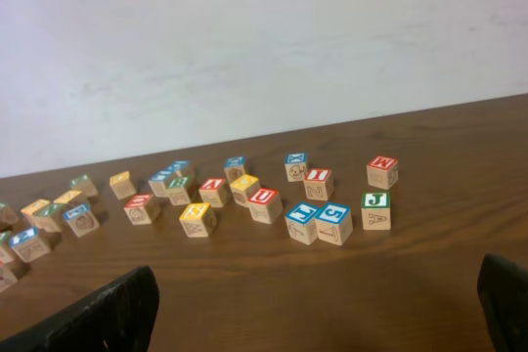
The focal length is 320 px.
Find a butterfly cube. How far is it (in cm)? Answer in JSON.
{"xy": [300, 215], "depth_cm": 34.4}
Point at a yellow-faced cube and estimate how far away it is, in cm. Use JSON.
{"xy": [198, 220], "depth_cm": 37.4}
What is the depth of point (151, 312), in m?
0.091
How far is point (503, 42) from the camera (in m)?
0.546
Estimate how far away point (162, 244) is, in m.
0.390
